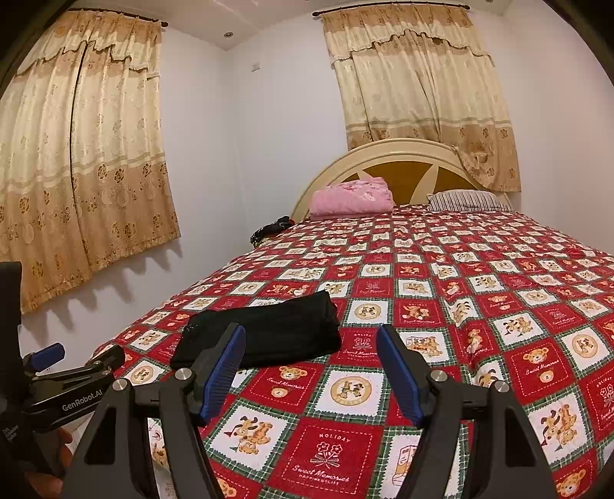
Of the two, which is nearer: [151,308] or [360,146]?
[151,308]

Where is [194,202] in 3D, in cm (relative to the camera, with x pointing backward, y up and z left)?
(-164.4, 47.9, 90.3)

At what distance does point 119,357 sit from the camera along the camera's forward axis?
0.478 ft

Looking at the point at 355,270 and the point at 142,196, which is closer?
the point at 355,270

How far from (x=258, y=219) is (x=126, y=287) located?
1.436 m

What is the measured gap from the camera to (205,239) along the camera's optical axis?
1771 mm

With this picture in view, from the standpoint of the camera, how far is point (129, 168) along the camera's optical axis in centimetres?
102.6

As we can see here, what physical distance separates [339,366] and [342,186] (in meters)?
1.509

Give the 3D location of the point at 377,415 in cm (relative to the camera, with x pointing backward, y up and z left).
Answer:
(-21.8, -17.0, -7.6)

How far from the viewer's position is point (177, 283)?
1498 millimetres

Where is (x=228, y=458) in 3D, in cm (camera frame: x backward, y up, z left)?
(-18.0, -21.2, 8.9)

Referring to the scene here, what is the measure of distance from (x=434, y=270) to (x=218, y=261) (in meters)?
1.753

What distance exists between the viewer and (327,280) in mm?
608

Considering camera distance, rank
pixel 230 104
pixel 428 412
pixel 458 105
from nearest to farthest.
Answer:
pixel 428 412
pixel 458 105
pixel 230 104

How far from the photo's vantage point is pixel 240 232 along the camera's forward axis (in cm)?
219.6

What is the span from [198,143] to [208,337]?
185.3 cm

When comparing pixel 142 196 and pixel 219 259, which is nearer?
pixel 142 196

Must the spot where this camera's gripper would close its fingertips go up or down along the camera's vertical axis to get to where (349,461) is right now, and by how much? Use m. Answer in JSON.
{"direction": "down", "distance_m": 0.156}

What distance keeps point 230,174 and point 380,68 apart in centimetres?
168.1

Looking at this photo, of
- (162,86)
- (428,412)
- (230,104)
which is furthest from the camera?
(230,104)

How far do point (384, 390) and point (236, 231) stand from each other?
2.103 m

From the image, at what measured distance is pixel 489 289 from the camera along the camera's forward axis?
15.80 inches

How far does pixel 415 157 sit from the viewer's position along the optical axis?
159.2 cm

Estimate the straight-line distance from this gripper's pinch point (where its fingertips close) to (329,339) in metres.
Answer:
0.226

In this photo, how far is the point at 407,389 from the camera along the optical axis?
73 millimetres

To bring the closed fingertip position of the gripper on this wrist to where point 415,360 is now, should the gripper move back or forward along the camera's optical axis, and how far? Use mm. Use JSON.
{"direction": "back", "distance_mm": 45}

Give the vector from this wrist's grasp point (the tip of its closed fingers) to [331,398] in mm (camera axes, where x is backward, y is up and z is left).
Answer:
(-128, -129, -26)
